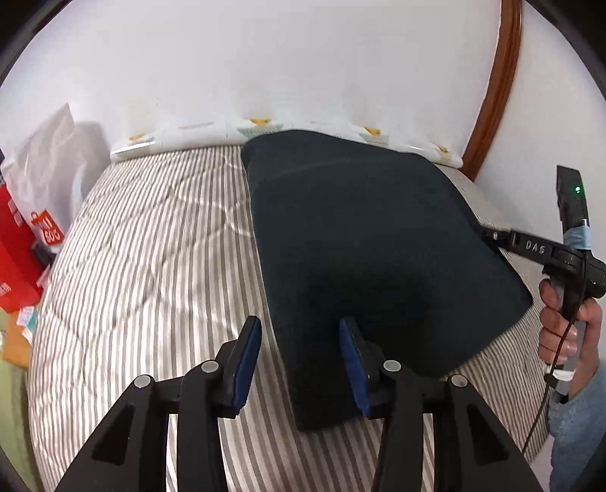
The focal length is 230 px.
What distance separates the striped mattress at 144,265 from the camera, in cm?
Around 19.5 cm.
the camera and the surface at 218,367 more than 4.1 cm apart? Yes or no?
yes
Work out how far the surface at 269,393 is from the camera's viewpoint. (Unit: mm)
Maybe 142 mm.
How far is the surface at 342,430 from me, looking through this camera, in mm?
Somewhere near 129 mm.
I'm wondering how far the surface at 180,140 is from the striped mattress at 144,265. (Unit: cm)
It comes to 27.6 cm.
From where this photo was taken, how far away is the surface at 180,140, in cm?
About 34.2 cm.
